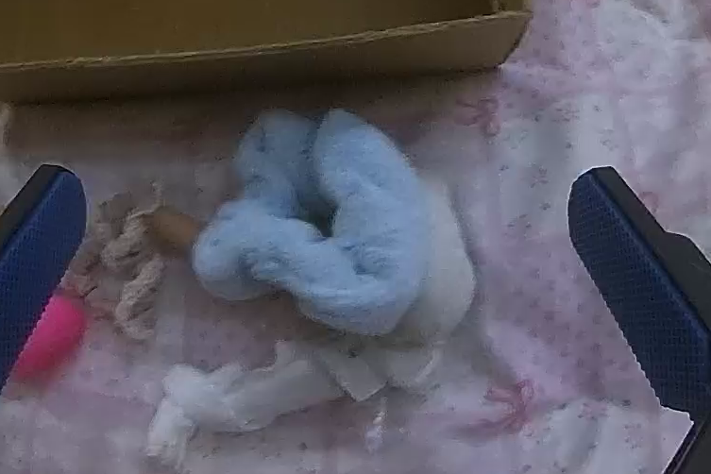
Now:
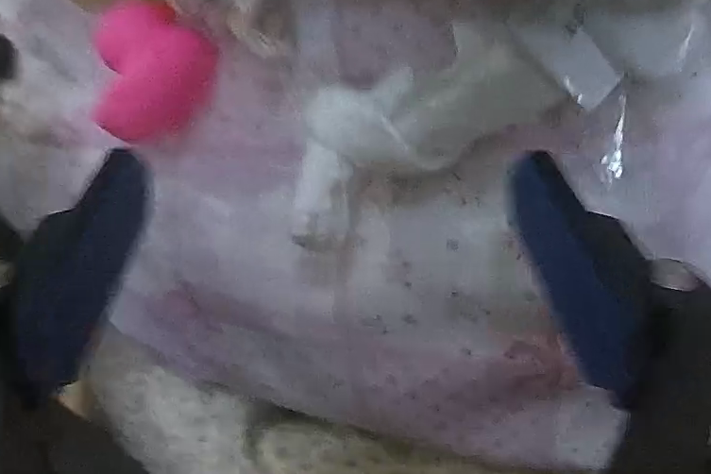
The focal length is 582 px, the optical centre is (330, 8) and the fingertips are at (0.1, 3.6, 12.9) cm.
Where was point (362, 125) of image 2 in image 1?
[204, 394]
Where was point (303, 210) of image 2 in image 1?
[156, 441]
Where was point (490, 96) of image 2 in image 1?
[293, 388]
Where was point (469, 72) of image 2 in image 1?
[282, 371]
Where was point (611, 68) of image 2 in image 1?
[376, 379]
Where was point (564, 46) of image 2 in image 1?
[346, 363]
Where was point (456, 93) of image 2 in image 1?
[270, 383]
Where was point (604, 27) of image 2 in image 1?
[374, 354]
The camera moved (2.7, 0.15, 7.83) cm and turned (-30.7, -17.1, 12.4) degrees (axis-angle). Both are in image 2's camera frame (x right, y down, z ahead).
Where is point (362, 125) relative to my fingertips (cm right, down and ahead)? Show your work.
In image 1: (204, 394)
Lens distortion: too large to triangulate
Estimated depth ~ 14.6 cm
Right of the camera = (x - centre x) * depth / focal length = (362 - 330) * 14.6 / 582 = 0.8 cm
Down from the camera = (y - centre y) * depth / focal length = (125 - 8) * 14.6 / 582 = 2.9 cm
Offset = (right, down, depth) - fingertips = (0.8, 2.9, 14.6) - (0.1, 3.6, 12.9) = (0.7, -0.7, 1.7) cm
Would the fingertips close on that exact spot? no
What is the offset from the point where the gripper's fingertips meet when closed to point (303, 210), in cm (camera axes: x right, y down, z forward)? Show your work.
In image 1: (156, 441)
Lens distortion: too large to triangulate
Estimated depth ~ 14.4 cm
Right of the camera ~ -0.7 cm
Down from the camera ~ 5.2 cm
Offset = (right, down, depth) - fingertips = (-0.7, 5.2, 14.4) - (0.1, 3.6, 12.9) = (-0.8, 1.6, 1.5) cm
Would the fingertips close on that exact spot? no
